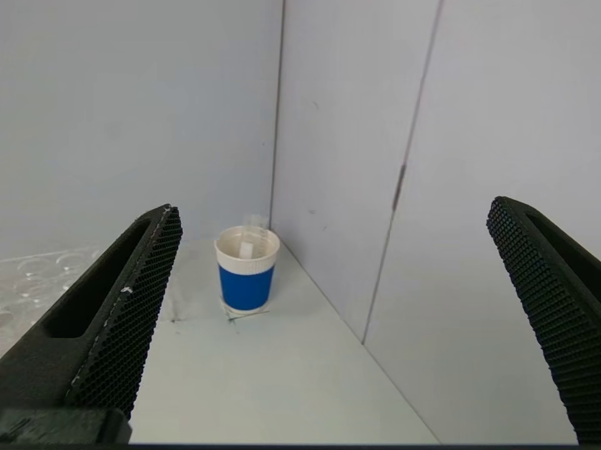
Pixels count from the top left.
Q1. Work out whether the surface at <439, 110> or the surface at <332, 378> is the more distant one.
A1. The surface at <332, 378>

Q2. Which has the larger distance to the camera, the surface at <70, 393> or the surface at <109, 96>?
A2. The surface at <109, 96>

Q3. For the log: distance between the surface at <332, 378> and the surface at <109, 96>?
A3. 42.9cm

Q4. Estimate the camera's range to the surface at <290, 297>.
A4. 54.6cm

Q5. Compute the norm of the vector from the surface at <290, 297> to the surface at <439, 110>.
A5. 31.7cm

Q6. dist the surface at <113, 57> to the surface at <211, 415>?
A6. 42.0cm

